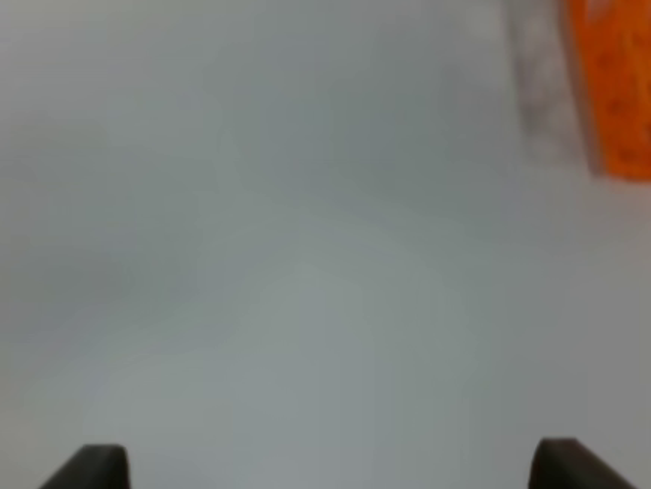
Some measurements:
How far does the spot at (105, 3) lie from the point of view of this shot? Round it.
0.54 metres.
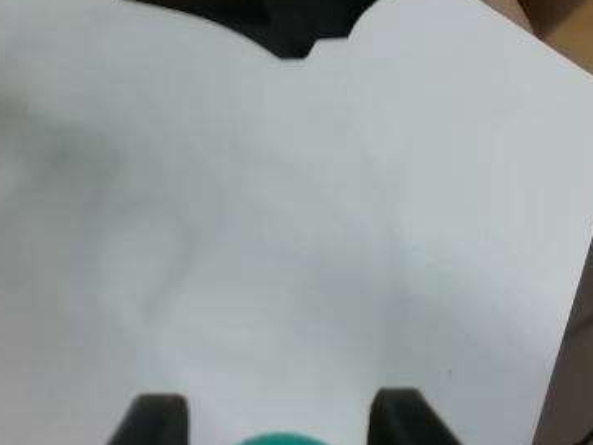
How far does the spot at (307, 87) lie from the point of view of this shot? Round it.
0.49 metres.
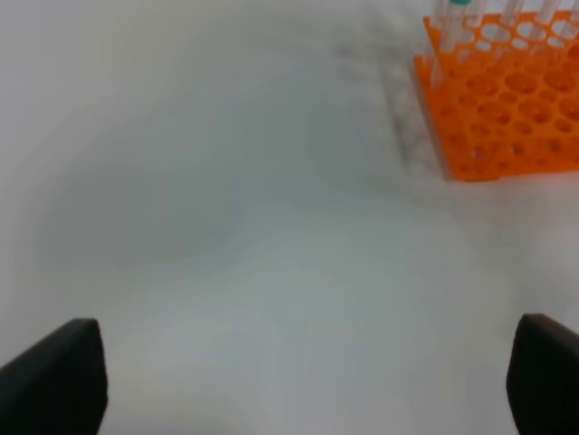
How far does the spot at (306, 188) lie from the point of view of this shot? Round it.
0.50 metres.
